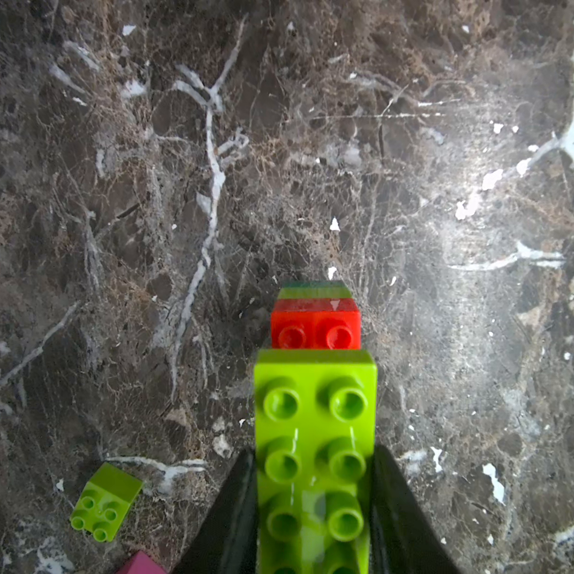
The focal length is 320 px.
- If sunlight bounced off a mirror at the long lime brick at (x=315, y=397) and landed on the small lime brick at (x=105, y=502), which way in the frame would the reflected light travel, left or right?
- left
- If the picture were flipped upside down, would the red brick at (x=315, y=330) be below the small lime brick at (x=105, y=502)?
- yes
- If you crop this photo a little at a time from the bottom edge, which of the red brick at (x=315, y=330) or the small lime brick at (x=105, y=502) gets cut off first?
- the small lime brick
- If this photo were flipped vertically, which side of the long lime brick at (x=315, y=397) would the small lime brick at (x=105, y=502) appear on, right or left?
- left
